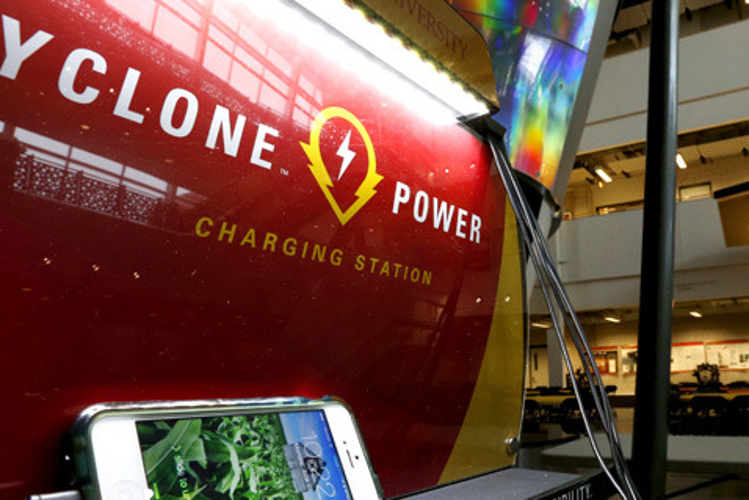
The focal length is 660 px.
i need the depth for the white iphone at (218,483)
Roughly 27 cm.
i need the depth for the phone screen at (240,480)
Roughly 28 cm.
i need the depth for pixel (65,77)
Roughly 27 cm.
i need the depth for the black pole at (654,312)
Roughly 53 cm.
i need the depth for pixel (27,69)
Roughly 26 cm.
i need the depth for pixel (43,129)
Roughly 27 cm.
